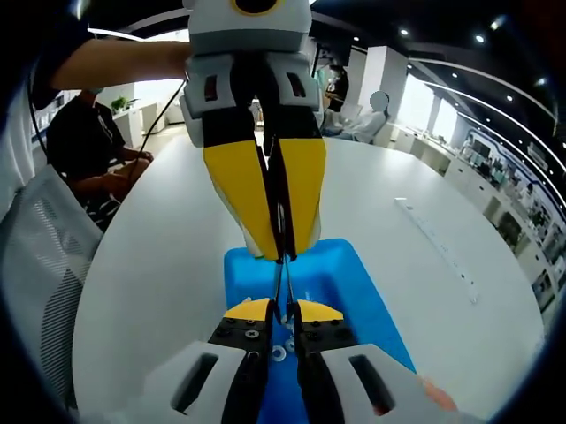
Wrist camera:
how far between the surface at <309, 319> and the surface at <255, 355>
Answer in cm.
My estimate is 3.8 cm.
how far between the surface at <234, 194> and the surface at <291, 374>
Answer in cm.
My estimate is 15.3 cm.
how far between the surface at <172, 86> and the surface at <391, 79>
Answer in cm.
My estimate is 459.7 cm.
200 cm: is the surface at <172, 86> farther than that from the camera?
Yes
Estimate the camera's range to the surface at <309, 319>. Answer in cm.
It's about 8.5 cm away.
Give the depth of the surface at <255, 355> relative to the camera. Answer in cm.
Maybe 5.5 cm.
